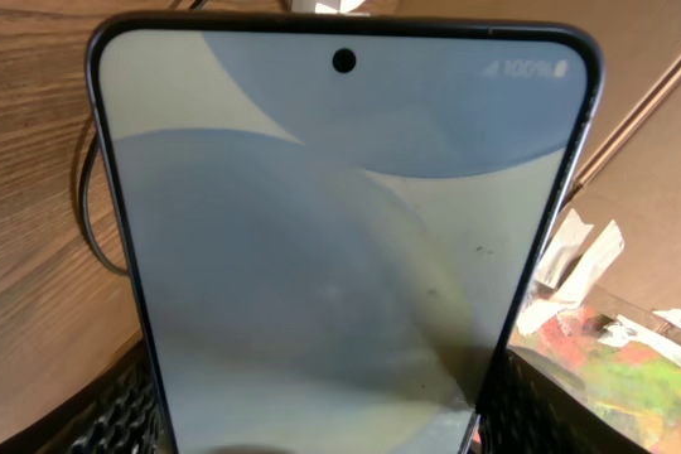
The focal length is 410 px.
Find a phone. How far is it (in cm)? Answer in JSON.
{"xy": [339, 150], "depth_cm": 6.4}
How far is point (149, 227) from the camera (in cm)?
7.1
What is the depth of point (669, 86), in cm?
62.7
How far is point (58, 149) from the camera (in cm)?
20.7
